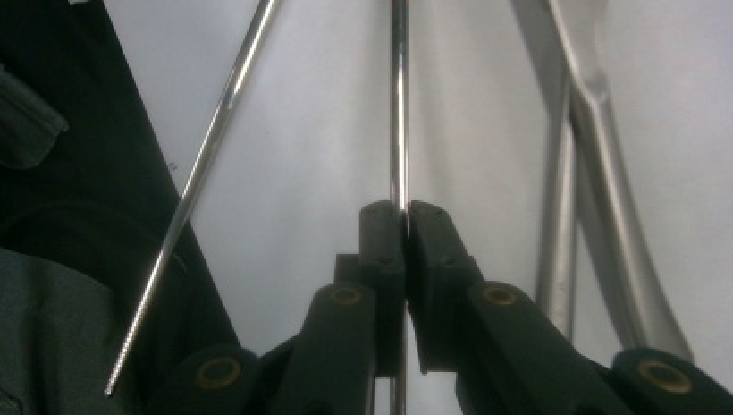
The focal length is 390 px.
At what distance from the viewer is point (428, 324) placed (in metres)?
0.078

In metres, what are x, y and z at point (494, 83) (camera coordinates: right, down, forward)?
(0.047, -0.046, 0.142)

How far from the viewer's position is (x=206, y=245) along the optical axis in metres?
0.143

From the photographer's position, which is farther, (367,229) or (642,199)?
(642,199)

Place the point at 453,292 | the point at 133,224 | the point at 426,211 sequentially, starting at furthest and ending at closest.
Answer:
1. the point at 133,224
2. the point at 426,211
3. the point at 453,292

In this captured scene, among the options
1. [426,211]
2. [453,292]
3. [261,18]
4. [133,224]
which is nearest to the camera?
[453,292]

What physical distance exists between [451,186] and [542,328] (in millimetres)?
87

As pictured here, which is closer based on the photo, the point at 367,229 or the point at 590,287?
the point at 367,229

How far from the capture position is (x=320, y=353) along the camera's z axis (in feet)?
0.186

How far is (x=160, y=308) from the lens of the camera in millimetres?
192

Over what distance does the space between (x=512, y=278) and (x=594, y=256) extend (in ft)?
0.104

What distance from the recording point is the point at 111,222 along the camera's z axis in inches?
7.71

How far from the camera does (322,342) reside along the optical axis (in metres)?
0.059

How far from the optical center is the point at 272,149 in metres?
0.142

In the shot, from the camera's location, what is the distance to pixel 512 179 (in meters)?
0.144

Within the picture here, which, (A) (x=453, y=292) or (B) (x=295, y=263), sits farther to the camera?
(B) (x=295, y=263)

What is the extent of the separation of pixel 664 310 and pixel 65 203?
0.269 m

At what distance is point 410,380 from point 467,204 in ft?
0.225

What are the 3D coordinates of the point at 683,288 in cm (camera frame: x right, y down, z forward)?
(12.1, 3.1, 14.7)

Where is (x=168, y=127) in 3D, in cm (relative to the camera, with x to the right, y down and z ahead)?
(-7.2, -2.9, 14.1)

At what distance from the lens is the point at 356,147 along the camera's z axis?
0.142 metres

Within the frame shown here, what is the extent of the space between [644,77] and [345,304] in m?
0.146

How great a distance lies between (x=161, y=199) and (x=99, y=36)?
0.086 metres
